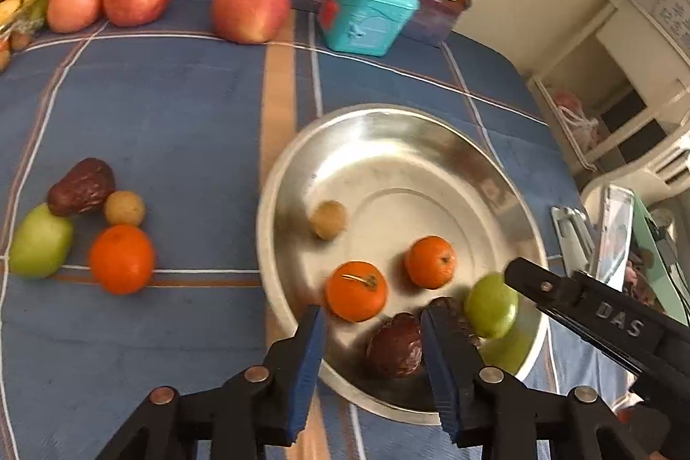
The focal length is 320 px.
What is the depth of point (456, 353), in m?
0.09
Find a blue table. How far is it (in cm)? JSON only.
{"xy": [165, 111], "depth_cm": 19.3}
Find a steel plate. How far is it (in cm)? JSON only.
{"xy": [401, 153], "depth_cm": 26.5}
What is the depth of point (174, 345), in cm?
14.7
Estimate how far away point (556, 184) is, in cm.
37.9
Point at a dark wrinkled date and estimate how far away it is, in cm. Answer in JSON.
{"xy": [395, 353], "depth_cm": 17.0}
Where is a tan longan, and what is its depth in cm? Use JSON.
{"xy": [328, 219], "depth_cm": 20.0}
